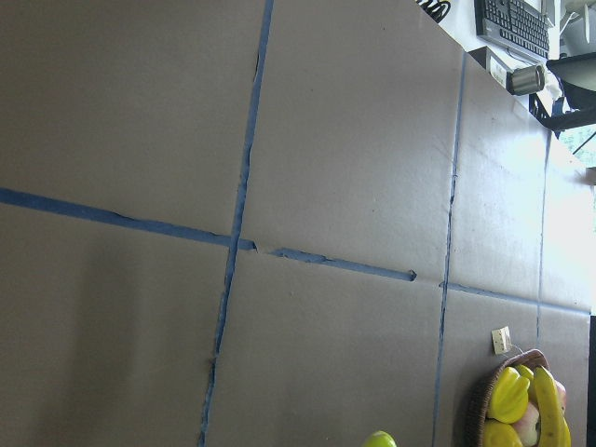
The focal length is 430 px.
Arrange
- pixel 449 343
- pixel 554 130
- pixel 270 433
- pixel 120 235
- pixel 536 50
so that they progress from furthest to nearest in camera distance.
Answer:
1. pixel 536 50
2. pixel 554 130
3. pixel 449 343
4. pixel 270 433
5. pixel 120 235

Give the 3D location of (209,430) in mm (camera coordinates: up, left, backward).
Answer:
(-181, 78, -383)

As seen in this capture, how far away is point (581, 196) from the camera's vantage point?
1.154 metres

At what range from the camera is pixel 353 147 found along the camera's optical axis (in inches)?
20.72

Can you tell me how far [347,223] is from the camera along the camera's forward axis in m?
0.516

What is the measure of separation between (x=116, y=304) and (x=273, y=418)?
0.659ft

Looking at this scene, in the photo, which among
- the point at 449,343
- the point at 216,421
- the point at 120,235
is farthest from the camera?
the point at 449,343

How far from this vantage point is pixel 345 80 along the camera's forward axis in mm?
520

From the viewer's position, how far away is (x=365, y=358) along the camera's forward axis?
530 mm

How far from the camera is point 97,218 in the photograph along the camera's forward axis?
1.062ft

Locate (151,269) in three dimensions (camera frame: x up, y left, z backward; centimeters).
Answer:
(-3.5, 11.9, -35.1)

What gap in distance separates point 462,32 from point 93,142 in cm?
85.7

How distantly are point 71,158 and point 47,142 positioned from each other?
0.70 inches

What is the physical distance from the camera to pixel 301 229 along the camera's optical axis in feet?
1.522

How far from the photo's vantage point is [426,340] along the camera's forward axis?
0.623 m

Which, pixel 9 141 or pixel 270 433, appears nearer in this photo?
pixel 9 141

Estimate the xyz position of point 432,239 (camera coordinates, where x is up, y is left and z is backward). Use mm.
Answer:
(-20, -199, -643)

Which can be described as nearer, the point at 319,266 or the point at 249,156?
the point at 249,156

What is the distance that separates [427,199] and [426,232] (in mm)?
49

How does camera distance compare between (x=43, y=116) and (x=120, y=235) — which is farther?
(x=120, y=235)

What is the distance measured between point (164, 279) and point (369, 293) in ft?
0.892

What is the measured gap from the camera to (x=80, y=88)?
318 mm

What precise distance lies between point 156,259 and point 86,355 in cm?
8.7
